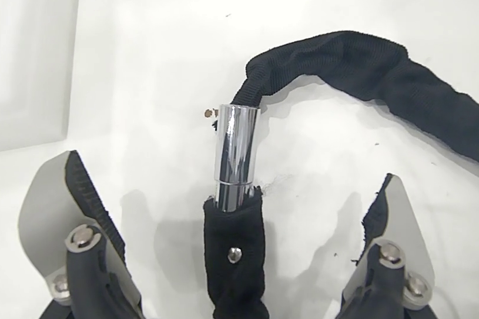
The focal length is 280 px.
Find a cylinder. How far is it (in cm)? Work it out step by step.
Location: (235, 155)
Edges: (230, 211), (239, 105)
Size in the image = √((239 - 230)² + (211 - 105)²) = 106 px
True size ≈ 4.7 cm
Distance = focal length · true size / size in the image = 280 · 4.7 / 106 = 12.4 cm
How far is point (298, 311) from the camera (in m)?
0.14
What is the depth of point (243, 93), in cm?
14.9
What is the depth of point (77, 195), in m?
0.09
